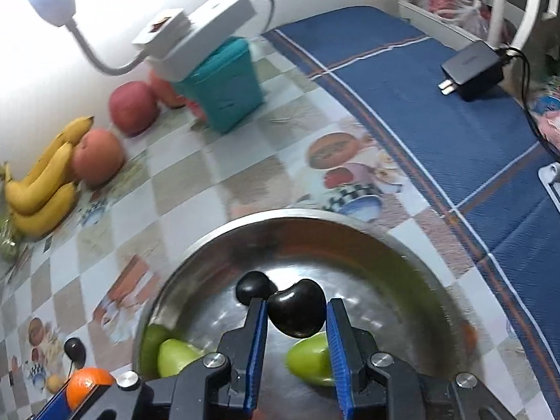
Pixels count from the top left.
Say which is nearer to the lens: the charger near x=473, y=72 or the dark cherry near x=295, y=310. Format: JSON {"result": "dark cherry"}
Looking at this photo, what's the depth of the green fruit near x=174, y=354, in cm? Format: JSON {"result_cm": 17.9}
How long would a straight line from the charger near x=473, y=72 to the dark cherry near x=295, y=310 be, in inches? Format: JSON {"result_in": 11.6}
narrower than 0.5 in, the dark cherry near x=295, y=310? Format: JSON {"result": false}
